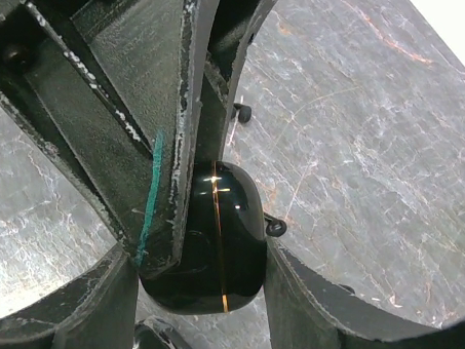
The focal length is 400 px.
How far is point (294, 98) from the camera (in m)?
0.438
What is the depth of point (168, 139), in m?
0.112
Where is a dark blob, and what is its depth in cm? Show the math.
Pixel: (218, 277)
Edge pixels: (186, 313), (251, 178)
Size in the image = √((251 − 186)² + (313 − 178)²) = 150 px
Real size ≈ 5.1 cm
Depth = focal length × real size / size in the image = 400 × 5.1 / 150 = 13.6 cm
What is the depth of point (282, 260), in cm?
11.7
